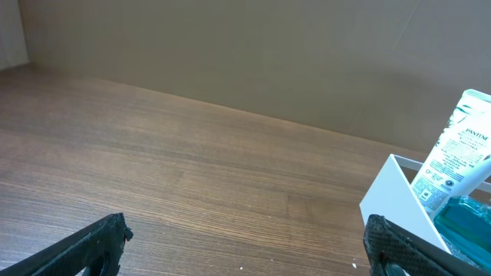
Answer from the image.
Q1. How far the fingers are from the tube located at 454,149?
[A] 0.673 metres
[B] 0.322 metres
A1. [B] 0.322 metres

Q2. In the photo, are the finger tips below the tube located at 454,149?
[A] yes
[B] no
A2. [A] yes

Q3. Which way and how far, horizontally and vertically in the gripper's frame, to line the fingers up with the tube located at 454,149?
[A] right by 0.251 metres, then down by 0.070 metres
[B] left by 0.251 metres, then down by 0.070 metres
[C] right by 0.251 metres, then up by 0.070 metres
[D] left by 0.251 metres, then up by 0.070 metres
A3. [A] right by 0.251 metres, then down by 0.070 metres

